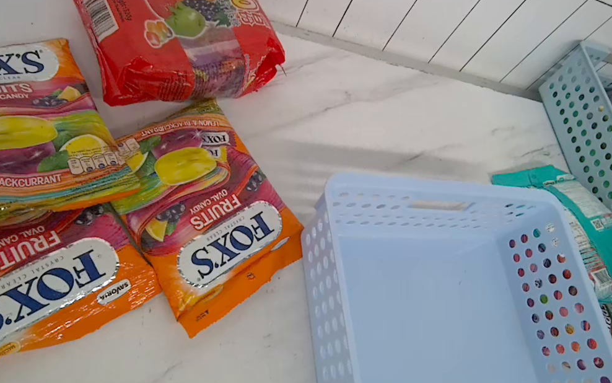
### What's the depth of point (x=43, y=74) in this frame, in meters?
around 0.322 m

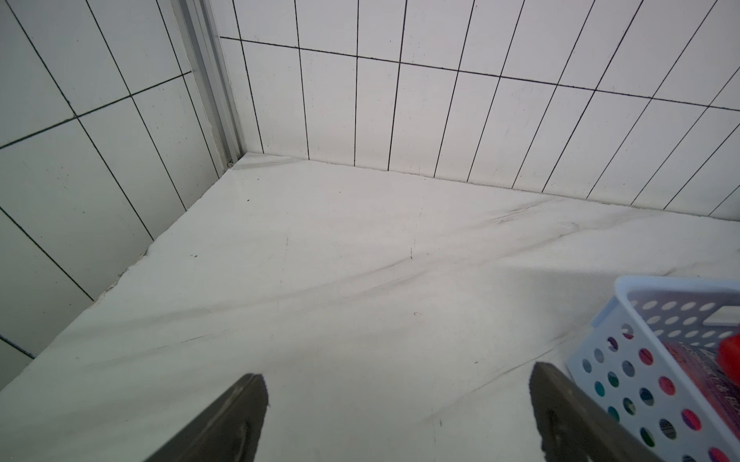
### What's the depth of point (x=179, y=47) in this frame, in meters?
around 0.327 m

